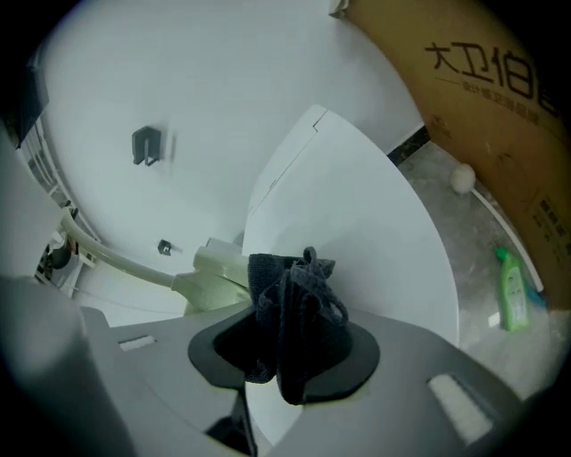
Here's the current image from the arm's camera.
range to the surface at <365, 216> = 4.1 in
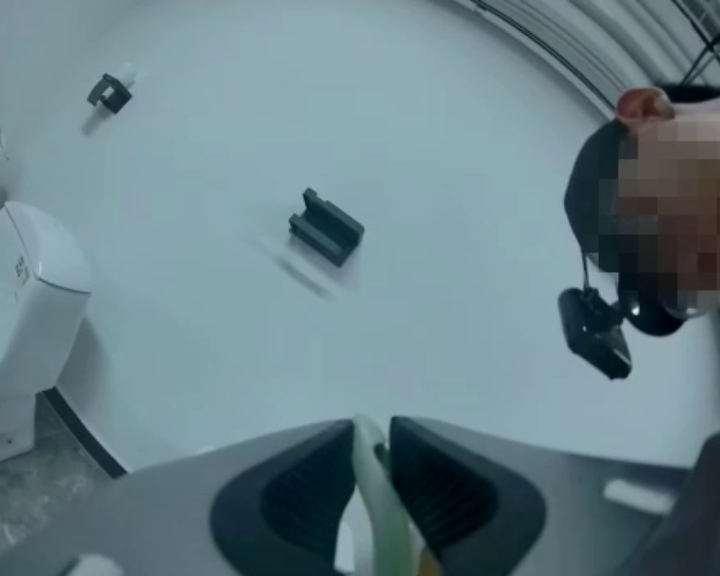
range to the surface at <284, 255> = 24.9 in
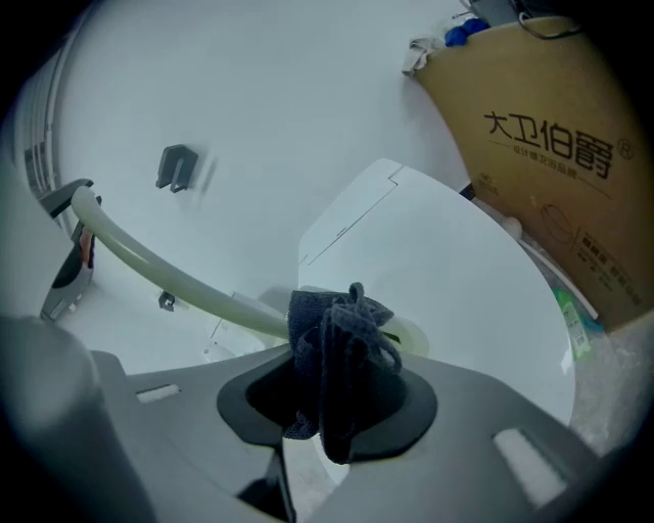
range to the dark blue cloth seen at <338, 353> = 3.0 in
